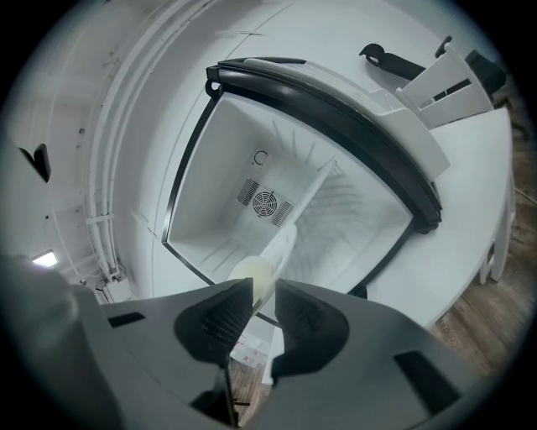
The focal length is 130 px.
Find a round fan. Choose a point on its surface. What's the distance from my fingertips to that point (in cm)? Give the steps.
Where the fingertips would meet: at (257, 275), depth ≈ 10.7 cm
Round fan: at (263, 203), depth ≈ 41.0 cm
Ahead = object depth − fingertip depth = 41.0 − 10.7 = 30.3 cm
Right of the fingertips ≈ 0.3 cm
Down from the fingertips ≈ -9.1 cm
Total distance = √(ahead² + right² + down²) = √(30.3² + 0.3² + (-9.1)²) = 31.6 cm
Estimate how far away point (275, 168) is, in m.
0.385
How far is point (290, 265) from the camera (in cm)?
44.5
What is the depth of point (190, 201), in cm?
28.4
